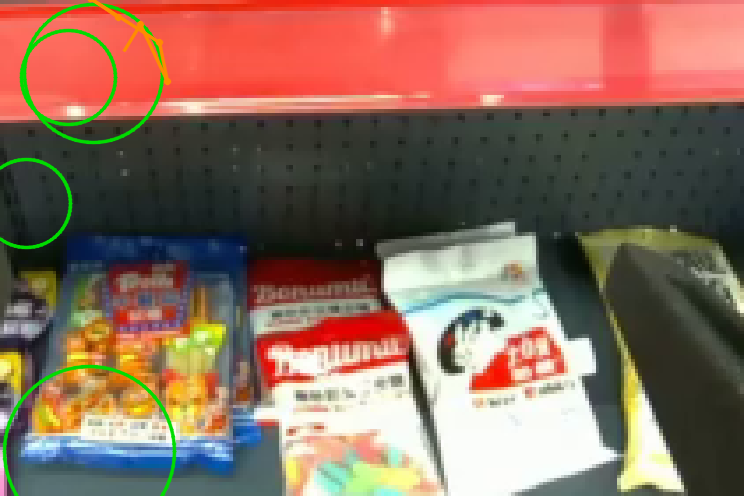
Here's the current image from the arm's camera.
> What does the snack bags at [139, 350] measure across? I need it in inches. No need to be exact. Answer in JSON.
{"value_in": 6}
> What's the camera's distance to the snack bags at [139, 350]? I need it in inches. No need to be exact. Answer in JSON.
{"value_in": 26}
